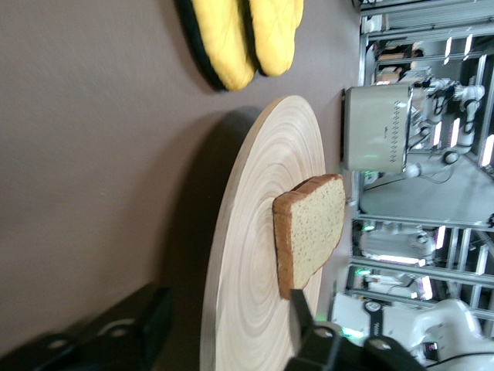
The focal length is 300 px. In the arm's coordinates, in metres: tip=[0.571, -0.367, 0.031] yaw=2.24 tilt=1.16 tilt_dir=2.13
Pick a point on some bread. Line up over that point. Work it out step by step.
Bread: pixel (309, 212)
Spot straight below the gripper: (182, 290)
Error right in the picture: about 0.168 m
Error up in the picture: about 0.008 m
Picture right, in the arm's axes = (cos(yaw), sin(yaw)) = (cos(2.24), sin(2.24)) = (-0.620, 0.784)
Picture up, in the arm's axes = (-sin(yaw), cos(yaw)) = (-0.784, -0.620)
Move = error right * picture right + error up * picture up = 0.168 * (-0.620, 0.784) + 0.008 * (-0.784, -0.620) = (-0.110, 0.127) m
New position = tip + move = (0.571, -0.367) + (-0.110, 0.127) = (0.461, -0.240) m
Length of the move = sqrt((-0.110)^2 + 0.127^2) = 0.168 m
Lined up before the move (within 0.02 m)? 0.168 >= 0.02, so no
